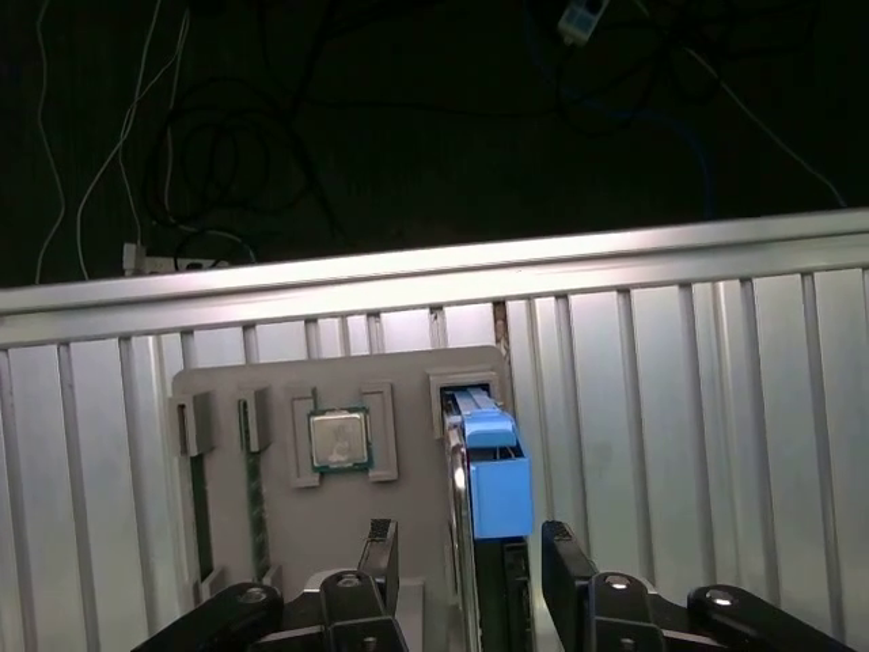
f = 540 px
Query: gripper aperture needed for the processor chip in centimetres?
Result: 3.4 centimetres.
